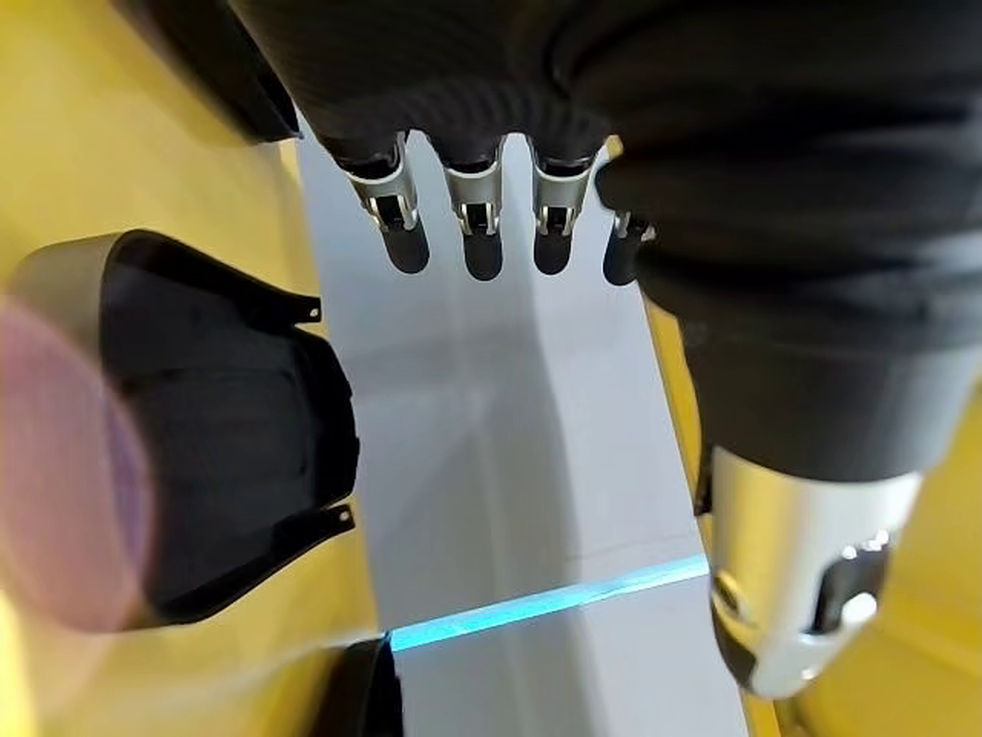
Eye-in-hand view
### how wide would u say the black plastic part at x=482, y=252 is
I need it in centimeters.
1.5

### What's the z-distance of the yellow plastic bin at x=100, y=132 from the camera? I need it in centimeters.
22.3

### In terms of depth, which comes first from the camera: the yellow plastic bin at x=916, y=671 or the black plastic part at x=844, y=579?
black plastic part

